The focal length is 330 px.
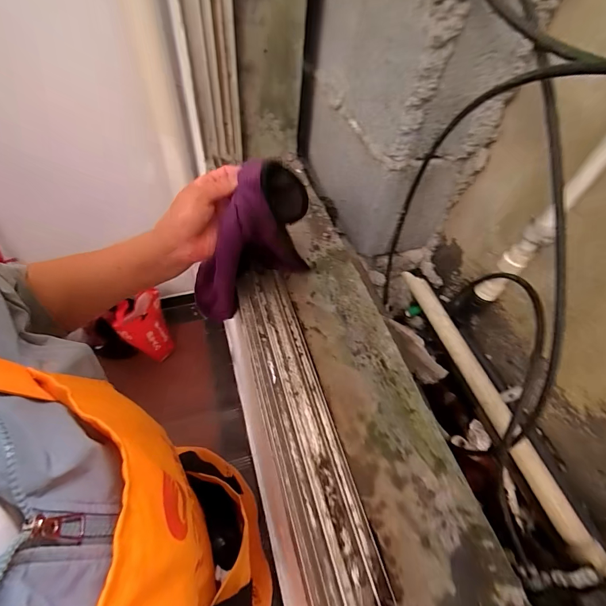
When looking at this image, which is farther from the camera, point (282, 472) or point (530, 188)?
point (530, 188)

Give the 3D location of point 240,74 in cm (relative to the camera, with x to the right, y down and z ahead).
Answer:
(-11.8, -42.8, 61.9)

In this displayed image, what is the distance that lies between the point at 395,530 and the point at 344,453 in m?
0.089

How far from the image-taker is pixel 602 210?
380mm

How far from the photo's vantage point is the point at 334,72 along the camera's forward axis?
0.636 meters

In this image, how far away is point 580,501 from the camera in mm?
489

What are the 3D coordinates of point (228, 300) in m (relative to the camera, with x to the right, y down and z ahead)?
(-0.114, -0.004, 0.506)

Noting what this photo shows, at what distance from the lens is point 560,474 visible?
1.645 ft

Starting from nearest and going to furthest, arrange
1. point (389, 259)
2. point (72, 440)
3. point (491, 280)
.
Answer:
point (72, 440), point (491, 280), point (389, 259)

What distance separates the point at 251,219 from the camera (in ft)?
1.323

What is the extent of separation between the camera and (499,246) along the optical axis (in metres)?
0.529

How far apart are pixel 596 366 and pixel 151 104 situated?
63.02 inches

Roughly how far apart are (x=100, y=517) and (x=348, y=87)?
0.657m

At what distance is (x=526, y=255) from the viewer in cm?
46.7

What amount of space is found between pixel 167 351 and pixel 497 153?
1.989 m

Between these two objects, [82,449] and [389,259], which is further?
[389,259]

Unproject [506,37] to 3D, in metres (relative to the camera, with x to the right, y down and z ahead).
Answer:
(0.236, -0.308, 0.382)

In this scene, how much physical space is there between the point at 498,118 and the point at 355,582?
590mm

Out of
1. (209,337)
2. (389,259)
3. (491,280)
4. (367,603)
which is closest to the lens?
(367,603)

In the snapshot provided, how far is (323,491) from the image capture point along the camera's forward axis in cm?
35.6

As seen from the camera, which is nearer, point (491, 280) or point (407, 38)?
point (407, 38)

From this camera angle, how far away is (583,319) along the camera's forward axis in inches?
16.97

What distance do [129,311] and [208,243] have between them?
5.306 feet
